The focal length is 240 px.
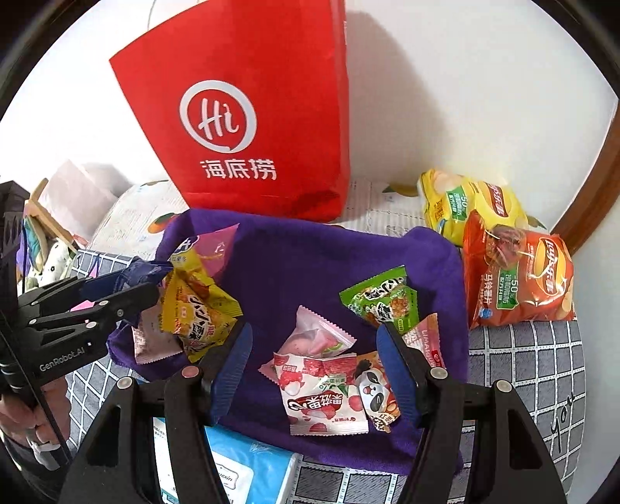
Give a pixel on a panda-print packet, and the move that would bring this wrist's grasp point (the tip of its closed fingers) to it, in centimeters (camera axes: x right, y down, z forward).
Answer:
(373, 391), offset (4.2, 5.7, 2.5)

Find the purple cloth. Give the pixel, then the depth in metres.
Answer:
(310, 264), 0.251 metres

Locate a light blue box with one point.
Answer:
(240, 468)

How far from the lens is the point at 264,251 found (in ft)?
0.86

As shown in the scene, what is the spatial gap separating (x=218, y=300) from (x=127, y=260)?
0.703ft

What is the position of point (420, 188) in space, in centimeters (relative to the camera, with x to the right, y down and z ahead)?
(14.3, -10.4, 29.2)

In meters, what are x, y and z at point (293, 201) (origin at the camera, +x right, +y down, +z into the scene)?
(-0.024, -0.071, 0.260)

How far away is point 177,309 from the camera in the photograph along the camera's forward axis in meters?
0.16

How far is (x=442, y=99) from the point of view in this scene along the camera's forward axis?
0.702 feet

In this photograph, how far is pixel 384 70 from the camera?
0.20 meters

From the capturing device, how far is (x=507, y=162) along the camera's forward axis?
0.25 m

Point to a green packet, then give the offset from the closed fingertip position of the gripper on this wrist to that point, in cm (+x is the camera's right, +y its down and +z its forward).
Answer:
(381, 301), offset (5.3, -0.7, 6.1)

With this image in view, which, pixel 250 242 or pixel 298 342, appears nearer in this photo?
pixel 298 342

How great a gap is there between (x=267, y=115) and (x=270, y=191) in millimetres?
93

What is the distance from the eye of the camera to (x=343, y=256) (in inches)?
9.63

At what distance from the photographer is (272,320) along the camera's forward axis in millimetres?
226

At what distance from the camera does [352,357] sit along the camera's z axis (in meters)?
0.16

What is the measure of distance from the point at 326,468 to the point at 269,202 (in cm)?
28.0

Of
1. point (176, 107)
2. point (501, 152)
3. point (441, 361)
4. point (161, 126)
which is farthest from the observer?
point (501, 152)

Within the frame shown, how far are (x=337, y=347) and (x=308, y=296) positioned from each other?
70 mm

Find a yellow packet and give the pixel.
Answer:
(198, 309)

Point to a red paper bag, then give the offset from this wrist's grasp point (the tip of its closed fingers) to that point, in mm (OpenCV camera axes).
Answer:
[248, 116], offset (-59, -164, 42)

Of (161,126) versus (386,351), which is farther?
(161,126)
